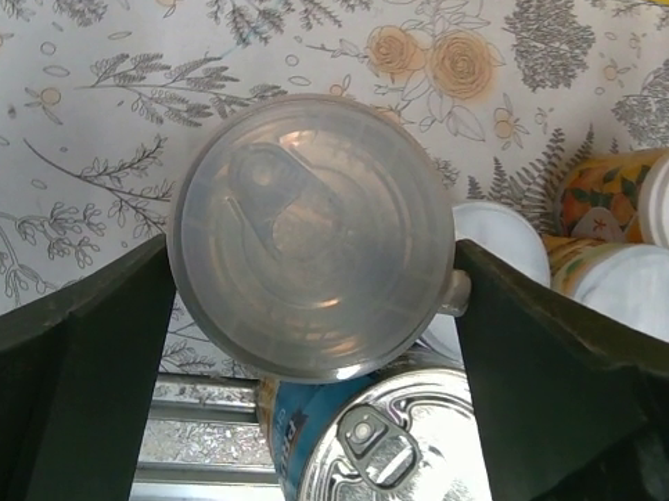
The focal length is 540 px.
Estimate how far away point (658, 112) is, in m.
0.329
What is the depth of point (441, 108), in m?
0.296
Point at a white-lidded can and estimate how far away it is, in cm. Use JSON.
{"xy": [488, 223], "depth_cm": 22.5}
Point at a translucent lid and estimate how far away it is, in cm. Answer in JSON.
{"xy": [312, 226], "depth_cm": 12.4}
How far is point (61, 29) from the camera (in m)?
0.253
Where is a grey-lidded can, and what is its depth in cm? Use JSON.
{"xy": [385, 440], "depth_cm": 17.1}
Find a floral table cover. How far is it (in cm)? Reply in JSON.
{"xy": [87, 4], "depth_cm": 25.6}
